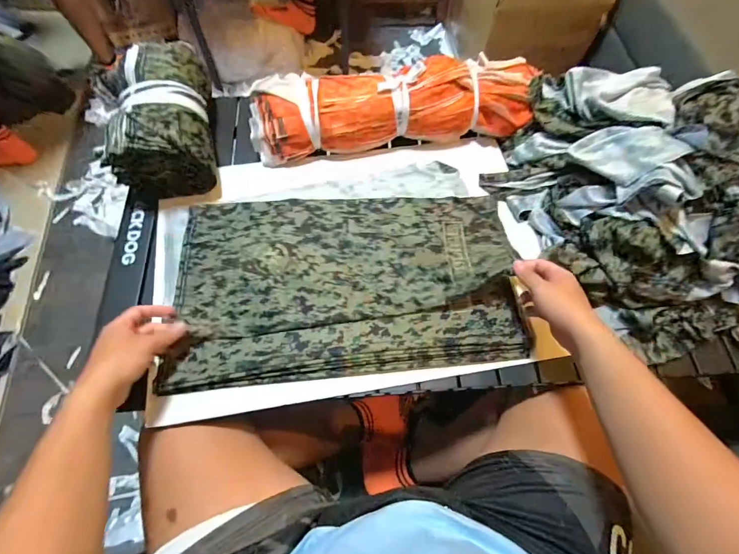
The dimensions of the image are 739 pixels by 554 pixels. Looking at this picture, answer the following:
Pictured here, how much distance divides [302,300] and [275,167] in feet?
0.88

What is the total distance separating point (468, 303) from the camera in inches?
22.56

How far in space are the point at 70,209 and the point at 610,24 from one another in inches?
72.23

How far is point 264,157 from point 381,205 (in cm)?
22.7

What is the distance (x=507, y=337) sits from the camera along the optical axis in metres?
0.55

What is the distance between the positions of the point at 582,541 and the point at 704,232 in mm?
435

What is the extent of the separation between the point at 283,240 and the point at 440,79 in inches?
14.95

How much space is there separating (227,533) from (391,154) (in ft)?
2.05

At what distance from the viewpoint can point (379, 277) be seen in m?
0.58

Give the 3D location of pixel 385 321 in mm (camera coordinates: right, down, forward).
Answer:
(24, 66, 554)

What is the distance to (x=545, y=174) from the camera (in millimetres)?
646

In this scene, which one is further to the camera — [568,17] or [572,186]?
[568,17]

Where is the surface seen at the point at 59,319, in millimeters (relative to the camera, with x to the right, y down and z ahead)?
(-833, 114, 993)

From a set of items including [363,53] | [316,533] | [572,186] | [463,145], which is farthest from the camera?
[363,53]

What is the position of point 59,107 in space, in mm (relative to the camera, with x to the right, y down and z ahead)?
(-1100, -603, 1318)

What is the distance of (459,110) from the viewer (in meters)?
0.66

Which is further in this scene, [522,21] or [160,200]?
[522,21]

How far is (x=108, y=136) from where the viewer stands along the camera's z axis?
0.56 meters

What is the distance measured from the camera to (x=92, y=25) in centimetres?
116.8

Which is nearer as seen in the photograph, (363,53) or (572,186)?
(572,186)

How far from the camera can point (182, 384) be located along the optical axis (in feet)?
1.64

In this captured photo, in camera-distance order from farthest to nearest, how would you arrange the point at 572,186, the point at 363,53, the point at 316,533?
1. the point at 363,53
2. the point at 572,186
3. the point at 316,533

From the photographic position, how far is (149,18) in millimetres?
1428
